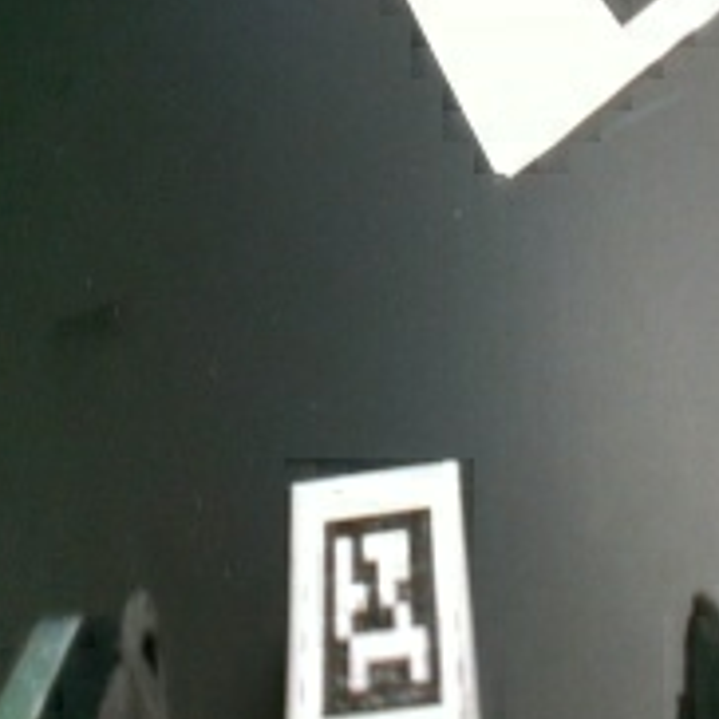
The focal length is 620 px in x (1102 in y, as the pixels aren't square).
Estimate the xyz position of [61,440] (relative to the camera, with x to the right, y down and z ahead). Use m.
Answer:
(-0.074, 0.011, 0.158)

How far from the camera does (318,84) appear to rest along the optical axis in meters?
0.193

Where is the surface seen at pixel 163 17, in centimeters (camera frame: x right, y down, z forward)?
(-6.5, -6.4, 21.0)

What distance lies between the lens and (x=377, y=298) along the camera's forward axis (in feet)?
0.538

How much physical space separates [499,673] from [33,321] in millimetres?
131

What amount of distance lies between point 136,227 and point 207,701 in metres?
0.083

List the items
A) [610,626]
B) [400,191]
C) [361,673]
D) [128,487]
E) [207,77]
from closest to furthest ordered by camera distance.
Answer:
1. [361,673]
2. [610,626]
3. [128,487]
4. [400,191]
5. [207,77]

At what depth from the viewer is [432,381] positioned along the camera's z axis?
0.507 ft

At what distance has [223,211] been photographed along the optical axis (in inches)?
7.04

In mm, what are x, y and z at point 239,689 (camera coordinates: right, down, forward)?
(-25, 39, 134)

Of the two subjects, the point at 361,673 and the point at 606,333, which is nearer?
the point at 361,673

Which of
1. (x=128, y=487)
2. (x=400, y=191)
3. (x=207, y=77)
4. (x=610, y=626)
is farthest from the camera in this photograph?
(x=207, y=77)

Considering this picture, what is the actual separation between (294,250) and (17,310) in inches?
2.95

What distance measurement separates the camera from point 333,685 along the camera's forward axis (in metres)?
0.103

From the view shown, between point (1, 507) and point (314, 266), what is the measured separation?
8.2cm

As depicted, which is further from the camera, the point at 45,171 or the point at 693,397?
the point at 45,171

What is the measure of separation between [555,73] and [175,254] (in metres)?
0.115

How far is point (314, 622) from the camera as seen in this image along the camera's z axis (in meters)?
0.106

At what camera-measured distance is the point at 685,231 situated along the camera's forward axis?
162 mm

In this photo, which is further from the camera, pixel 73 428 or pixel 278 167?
pixel 278 167

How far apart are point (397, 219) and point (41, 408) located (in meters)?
0.096

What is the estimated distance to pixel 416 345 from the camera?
0.519 ft

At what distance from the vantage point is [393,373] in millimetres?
156
